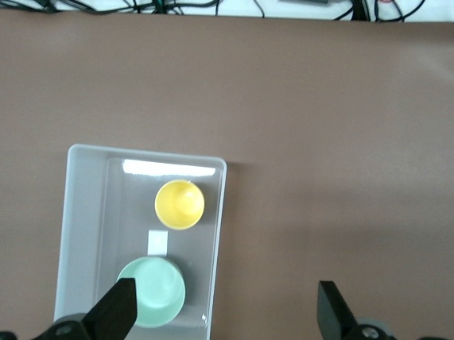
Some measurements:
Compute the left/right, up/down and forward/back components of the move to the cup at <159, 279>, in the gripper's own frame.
left by 152 millimeters, down by 152 millimeters and forward by 388 millimeters
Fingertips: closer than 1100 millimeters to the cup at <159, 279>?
yes
